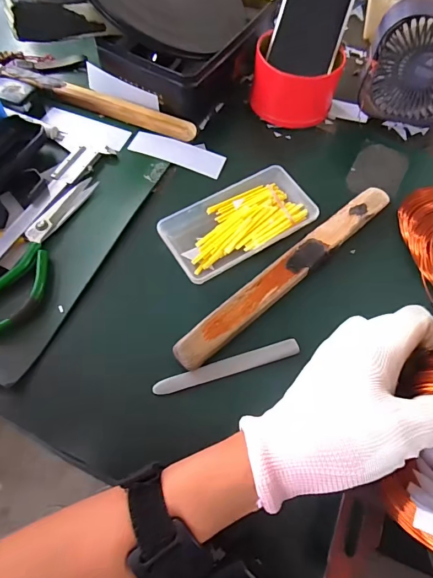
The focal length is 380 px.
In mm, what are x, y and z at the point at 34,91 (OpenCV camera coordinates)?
(-222, -242, 463)

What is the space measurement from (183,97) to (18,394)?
1.148ft

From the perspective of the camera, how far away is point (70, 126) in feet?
1.49

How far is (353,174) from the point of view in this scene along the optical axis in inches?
17.18

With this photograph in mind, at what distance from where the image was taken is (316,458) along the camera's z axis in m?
0.20

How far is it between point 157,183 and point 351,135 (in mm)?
247

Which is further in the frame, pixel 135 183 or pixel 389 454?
pixel 135 183

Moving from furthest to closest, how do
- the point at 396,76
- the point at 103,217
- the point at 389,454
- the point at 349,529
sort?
the point at 396,76
the point at 103,217
the point at 349,529
the point at 389,454

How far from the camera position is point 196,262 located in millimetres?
377

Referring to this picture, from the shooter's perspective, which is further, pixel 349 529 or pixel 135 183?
pixel 135 183

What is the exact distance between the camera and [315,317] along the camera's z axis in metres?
0.34

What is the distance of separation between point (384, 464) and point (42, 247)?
34.1 centimetres

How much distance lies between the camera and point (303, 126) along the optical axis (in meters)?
0.47

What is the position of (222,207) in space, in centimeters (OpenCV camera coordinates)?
(0.7, -8.6, 39.9)

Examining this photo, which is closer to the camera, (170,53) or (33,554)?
(33,554)

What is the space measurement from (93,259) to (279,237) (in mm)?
189

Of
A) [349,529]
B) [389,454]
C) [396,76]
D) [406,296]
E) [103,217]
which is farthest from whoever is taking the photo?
[396,76]

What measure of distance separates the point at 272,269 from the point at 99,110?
0.980ft

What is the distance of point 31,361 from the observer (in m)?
0.33

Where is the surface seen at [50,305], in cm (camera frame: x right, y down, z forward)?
(-15.4, 1.6, 35.0)

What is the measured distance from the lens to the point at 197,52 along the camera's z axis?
0.42m

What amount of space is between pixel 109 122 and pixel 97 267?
19.6 cm

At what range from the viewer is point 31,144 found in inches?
16.42
